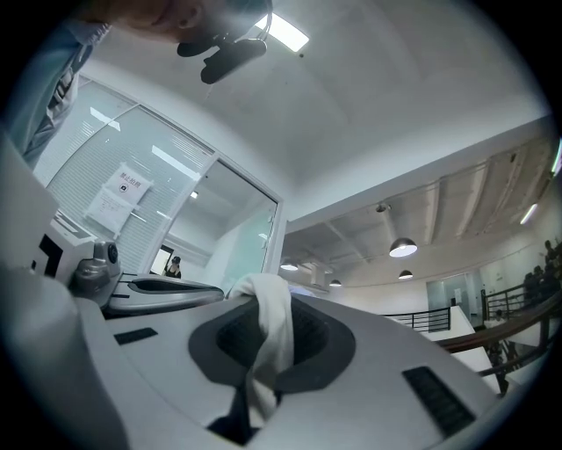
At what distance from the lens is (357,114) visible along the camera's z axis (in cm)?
147.9

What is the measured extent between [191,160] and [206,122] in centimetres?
60.9

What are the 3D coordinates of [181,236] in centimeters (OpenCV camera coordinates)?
(-266.9, 35.4, 304.1)

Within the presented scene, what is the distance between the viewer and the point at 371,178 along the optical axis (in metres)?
1.004

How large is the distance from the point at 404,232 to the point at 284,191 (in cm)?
438.4

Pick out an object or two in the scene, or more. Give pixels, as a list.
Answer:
- garment [271,330]

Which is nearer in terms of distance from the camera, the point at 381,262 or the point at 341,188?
the point at 341,188

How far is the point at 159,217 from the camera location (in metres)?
0.718

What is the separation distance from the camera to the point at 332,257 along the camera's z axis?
16.650ft

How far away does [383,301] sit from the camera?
12.388 ft

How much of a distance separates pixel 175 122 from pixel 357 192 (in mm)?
1831

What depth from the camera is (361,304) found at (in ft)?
13.863

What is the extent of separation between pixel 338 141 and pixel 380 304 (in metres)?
5.483

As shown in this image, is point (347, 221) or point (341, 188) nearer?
point (341, 188)

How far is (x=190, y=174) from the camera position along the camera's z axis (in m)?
0.953

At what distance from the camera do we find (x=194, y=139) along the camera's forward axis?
1.011 meters

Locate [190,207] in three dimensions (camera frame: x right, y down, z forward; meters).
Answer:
(-2.591, -0.446, 3.319)

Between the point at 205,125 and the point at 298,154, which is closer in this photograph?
the point at 205,125
